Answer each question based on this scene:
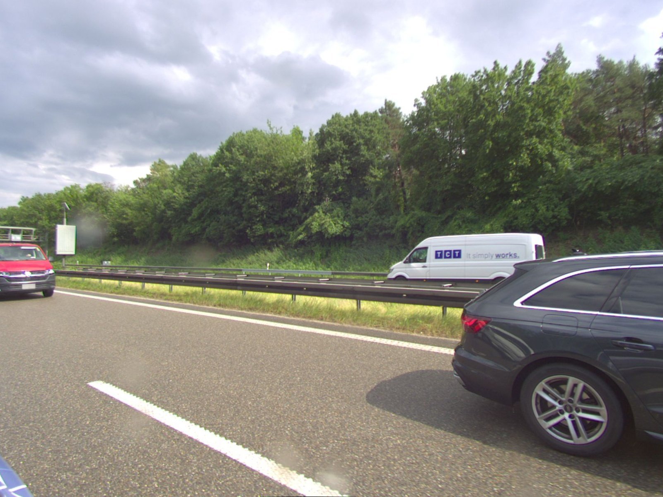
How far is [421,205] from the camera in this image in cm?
4004

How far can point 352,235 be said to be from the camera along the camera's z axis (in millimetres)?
42638

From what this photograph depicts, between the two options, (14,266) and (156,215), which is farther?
(156,215)

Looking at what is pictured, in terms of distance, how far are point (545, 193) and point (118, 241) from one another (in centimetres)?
7208

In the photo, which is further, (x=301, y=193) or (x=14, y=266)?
(x=301, y=193)

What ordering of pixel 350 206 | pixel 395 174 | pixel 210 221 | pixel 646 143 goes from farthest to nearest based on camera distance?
pixel 210 221, pixel 395 174, pixel 350 206, pixel 646 143

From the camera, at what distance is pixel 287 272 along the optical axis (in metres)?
43.4

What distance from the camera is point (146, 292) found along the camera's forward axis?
15.4 metres

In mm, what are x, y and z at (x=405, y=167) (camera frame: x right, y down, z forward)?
(7512, -8015, 42353)

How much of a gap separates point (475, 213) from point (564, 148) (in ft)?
26.2

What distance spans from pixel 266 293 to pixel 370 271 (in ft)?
88.6

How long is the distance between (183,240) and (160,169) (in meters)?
23.7

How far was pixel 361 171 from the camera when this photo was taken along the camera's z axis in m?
48.5

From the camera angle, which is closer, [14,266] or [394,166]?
[14,266]

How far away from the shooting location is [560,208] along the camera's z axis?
3173 centimetres

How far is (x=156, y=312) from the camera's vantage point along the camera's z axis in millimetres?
10875

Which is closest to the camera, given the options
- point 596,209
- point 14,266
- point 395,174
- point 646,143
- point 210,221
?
point 14,266

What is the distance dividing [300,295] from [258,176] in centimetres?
4191

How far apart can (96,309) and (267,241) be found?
4070 centimetres

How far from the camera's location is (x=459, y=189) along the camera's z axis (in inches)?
1500

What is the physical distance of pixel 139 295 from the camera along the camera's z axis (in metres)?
14.4

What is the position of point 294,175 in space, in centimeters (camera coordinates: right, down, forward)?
(-454, -858, 4996)

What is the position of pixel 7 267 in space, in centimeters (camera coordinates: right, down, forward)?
(-1167, 65, 1435)
